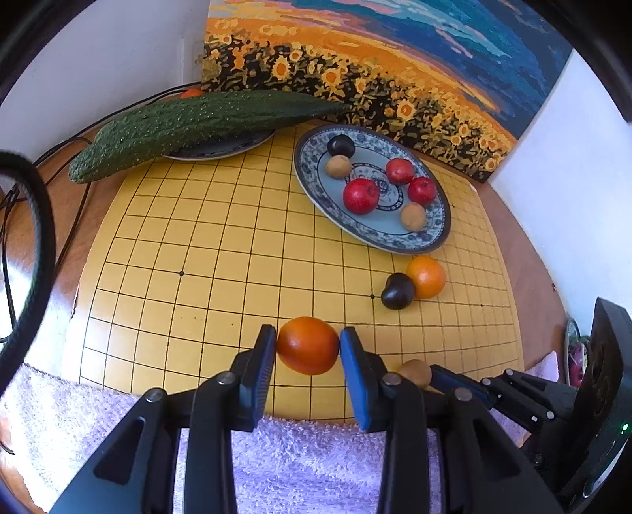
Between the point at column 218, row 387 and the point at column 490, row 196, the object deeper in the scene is the point at column 490, row 196.
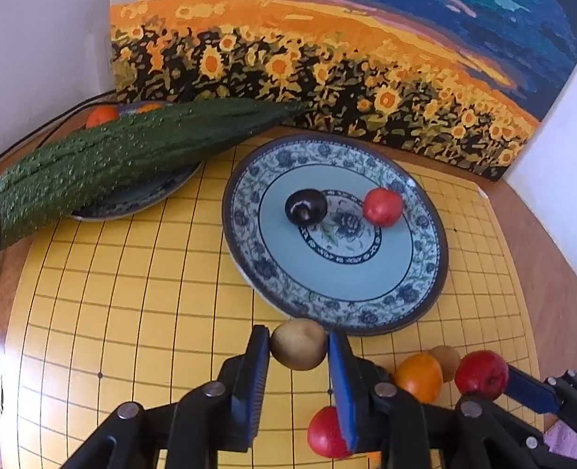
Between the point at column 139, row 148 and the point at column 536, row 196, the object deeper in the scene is the point at column 536, row 196.
